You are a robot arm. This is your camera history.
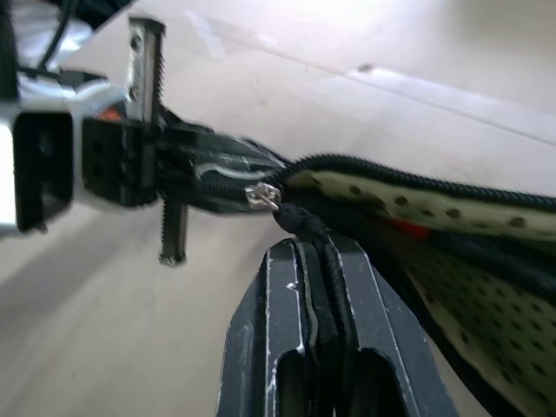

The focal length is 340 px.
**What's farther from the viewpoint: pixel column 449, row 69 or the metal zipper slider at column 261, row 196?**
Pixel column 449, row 69.

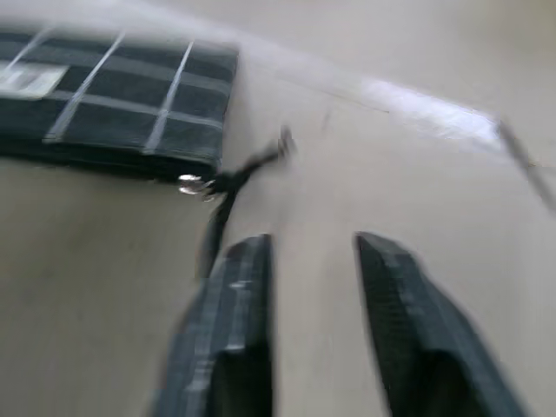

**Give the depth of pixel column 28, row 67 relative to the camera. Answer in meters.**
Roughly 0.175 m.

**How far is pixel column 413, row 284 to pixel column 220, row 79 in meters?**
Roughly 0.161 m.

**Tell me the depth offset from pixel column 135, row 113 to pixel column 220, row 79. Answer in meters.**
Roughly 0.027 m.

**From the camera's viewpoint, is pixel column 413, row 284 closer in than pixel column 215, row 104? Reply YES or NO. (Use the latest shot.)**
YES.

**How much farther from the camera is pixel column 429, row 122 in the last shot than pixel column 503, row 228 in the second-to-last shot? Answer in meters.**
0.117 m.

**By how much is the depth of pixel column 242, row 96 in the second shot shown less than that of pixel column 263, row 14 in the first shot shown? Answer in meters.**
0.144 m.

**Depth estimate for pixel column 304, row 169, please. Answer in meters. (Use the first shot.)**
Roughly 0.096 m.

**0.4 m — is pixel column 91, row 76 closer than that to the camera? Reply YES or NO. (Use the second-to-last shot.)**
YES.

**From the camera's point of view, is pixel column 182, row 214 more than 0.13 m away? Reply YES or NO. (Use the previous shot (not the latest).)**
YES.

